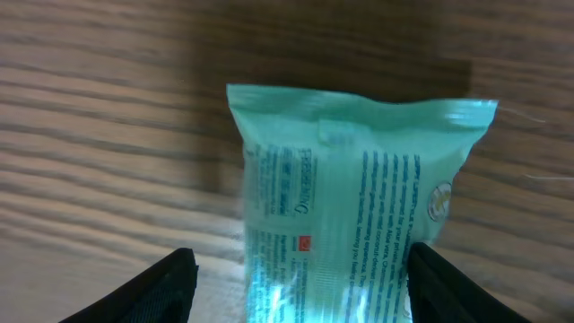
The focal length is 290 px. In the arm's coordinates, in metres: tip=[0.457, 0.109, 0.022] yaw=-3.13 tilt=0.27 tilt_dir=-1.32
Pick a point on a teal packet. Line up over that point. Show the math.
Teal packet: at (355, 158)
Spot straight below the gripper: (285, 263)
Error right in the image: about 0.020 m
Error up in the image: about 0.036 m
Image right, in the arm's axes = (cos(yaw), sin(yaw)) = (cos(-3.13), sin(-3.13)) = (-1.000, -0.012)
Image up, in the arm's axes = (-sin(yaw), cos(yaw)) = (0.012, -1.000)
Move = error right * image right + error up * image up = 0.020 * (-1.000, -0.012) + 0.036 * (0.012, -1.000) = (-0.020, -0.036) m
New position = tip + move = (0.457, 0.109) + (-0.020, -0.036) = (0.437, 0.073) m
Distance to move = sqrt((-0.020)^2 + (-0.036)^2) = 0.041 m
Lined up to begin with (within 0.02 m)? 0.041 >= 0.02, so no
